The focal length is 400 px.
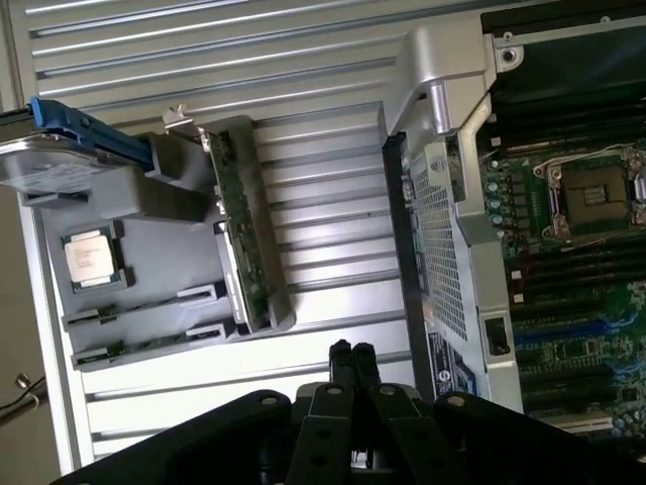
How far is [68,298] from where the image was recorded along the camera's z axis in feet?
1.234

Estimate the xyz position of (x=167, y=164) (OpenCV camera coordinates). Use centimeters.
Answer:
(-13.6, -7.3, 34.8)

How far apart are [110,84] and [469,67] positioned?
13.38 inches

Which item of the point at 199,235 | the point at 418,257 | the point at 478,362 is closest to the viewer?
the point at 478,362

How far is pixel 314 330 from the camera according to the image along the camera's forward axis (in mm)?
378

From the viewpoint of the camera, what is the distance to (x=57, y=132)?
0.760 ft

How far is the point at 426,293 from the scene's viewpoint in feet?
1.082

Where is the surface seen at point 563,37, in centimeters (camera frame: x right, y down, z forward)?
(12.7, -11.0, 20.6)

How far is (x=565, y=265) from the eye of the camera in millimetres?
350

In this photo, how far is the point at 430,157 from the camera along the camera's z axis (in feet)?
0.728

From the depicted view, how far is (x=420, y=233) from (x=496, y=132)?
0.113m

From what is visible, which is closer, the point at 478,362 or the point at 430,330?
the point at 478,362

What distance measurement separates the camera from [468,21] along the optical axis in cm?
20.4

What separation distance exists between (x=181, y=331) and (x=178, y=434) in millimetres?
306

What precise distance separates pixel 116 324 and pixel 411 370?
0.283 meters

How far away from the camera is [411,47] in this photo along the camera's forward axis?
0.214 metres

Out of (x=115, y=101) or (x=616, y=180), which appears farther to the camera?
(x=115, y=101)

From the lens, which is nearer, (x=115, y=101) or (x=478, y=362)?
(x=478, y=362)

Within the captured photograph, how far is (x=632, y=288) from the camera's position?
35.1 cm

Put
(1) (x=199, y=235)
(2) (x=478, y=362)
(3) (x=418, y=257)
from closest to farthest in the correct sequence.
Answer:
(2) (x=478, y=362) → (3) (x=418, y=257) → (1) (x=199, y=235)

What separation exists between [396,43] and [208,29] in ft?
0.585

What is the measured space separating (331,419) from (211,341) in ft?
0.937

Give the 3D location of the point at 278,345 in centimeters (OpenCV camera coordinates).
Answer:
(-4.2, 9.4, 38.0)
